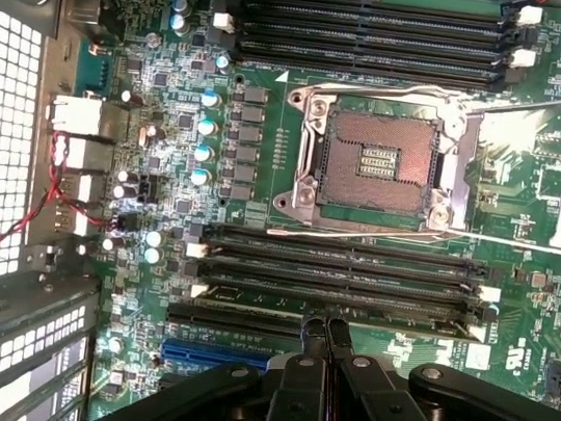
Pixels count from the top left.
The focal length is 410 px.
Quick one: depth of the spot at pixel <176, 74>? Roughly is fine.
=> 225 mm.
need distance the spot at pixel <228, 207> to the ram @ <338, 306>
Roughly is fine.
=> 80 mm.
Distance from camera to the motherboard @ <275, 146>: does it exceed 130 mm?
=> Yes.
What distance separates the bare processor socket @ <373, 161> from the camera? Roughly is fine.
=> 214 mm.
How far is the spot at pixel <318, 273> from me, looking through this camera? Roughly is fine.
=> 219 mm.
